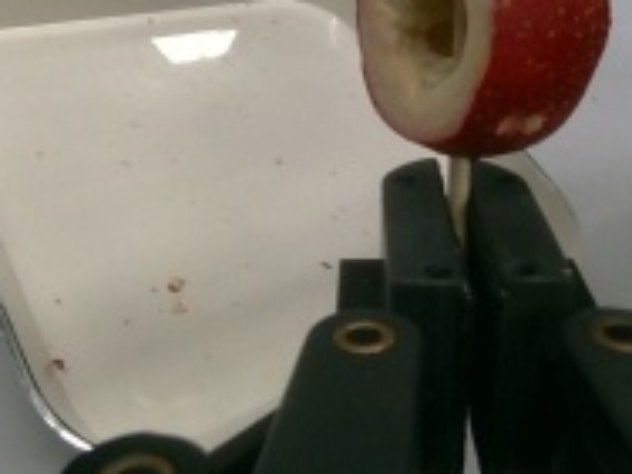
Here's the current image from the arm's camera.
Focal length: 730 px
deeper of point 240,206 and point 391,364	Point 240,206.
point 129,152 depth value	19.6 cm.
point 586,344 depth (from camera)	6.9 cm.
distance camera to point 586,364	6.6 cm.
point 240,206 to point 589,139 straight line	14.5 cm.
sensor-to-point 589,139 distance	26.7 cm.
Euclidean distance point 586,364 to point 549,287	1.3 cm.
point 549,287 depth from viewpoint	7.7 cm.
